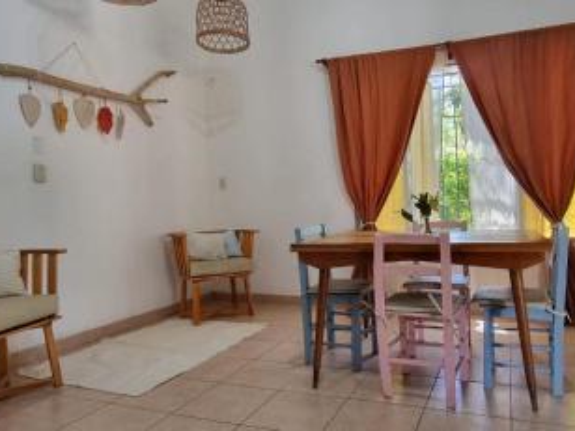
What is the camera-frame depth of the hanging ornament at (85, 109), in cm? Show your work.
Edge pixels: (82, 95), (82, 128)
Actual size parallel to the image plane ~ 24.2 cm
Size in the image = 128 - 95 = 33 px
Focal length ~ 470 px
Depth = focal length * actual size / size in the image = 470 * 24.2 / 33 = 344.7 cm
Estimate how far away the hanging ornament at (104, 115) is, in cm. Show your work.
Edge pixels: (104, 100), (104, 135)
Actual size parallel to the image plane ~ 25.8 cm
Size in the image = 135 - 100 = 35 px
Depth = focal length * actual size / size in the image = 470 * 25.8 / 35 = 346.5 cm
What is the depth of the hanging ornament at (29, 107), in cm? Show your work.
Edge pixels: (28, 81), (32, 127)
Actual size parallel to the image plane ~ 29.1 cm
Size in the image = sqrt((32 - 28)**2 + (127 - 81)**2) = 46 px
Depth = focal length * actual size / size in the image = 470 * 29.1 / 46 = 297.3 cm
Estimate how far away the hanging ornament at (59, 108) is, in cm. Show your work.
Edge pixels: (57, 90), (64, 132)
Actual size parallel to the image plane ~ 28.6 cm
Size in the image = sqrt((64 - 57)**2 + (132 - 90)**2) = 43 px
Depth = focal length * actual size / size in the image = 470 * 28.6 / 43 = 312.6 cm
